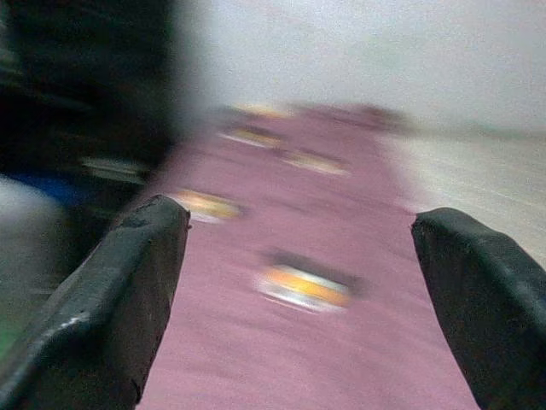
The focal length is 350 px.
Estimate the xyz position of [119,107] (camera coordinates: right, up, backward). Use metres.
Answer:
(-0.401, 0.248, -0.898)

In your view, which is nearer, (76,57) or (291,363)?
(291,363)

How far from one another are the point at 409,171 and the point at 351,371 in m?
0.610

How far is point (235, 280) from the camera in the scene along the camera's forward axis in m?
0.561

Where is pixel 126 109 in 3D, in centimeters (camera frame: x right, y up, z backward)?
(-38.2, 24.2, -90.0)

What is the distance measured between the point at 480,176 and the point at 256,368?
2.561 feet

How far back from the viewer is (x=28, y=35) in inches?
32.87

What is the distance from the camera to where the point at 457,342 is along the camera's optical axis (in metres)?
0.082

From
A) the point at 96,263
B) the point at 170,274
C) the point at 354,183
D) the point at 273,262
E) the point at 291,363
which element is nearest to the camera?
the point at 96,263

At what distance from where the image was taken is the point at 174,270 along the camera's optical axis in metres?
0.090

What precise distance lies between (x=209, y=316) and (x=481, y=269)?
47.3cm

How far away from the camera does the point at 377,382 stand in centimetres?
39.7

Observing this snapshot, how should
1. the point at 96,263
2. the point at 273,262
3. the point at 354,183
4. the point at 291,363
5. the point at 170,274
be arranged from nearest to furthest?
1. the point at 96,263
2. the point at 170,274
3. the point at 291,363
4. the point at 273,262
5. the point at 354,183

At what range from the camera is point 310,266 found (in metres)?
0.584

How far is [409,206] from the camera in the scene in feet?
2.410

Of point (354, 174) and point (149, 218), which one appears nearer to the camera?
point (149, 218)

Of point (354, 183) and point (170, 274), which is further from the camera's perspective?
point (354, 183)

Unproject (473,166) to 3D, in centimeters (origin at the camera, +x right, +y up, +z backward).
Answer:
(54.7, 10.1, -95.0)

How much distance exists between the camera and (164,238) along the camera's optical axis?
79 millimetres

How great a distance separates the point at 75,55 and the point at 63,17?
8.3 centimetres

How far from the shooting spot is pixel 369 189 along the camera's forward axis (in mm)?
812

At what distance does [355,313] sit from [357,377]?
10.2 cm

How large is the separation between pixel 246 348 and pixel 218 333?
47 mm
